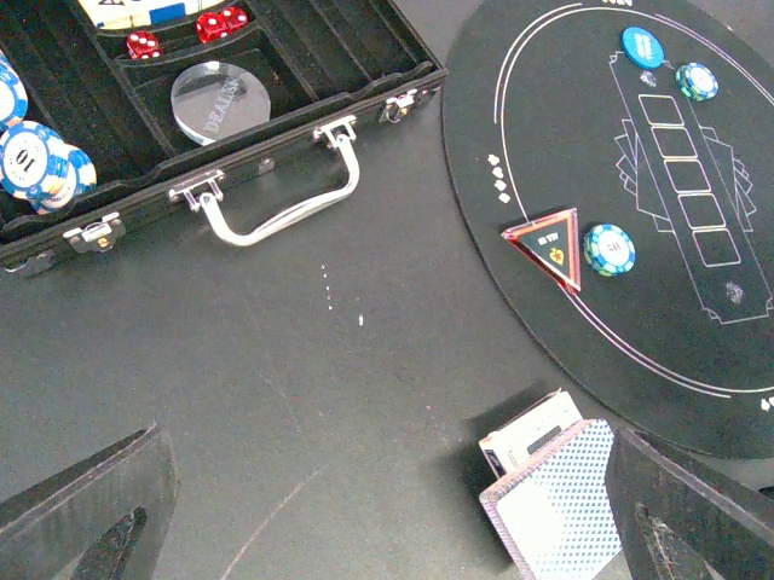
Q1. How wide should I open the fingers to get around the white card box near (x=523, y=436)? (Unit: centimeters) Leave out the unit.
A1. 2.2

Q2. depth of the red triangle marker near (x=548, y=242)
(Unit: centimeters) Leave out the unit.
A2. 35.2

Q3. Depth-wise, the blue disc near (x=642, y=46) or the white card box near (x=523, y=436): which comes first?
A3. white card box

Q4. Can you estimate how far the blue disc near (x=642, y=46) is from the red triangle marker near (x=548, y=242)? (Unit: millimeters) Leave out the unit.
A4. 271

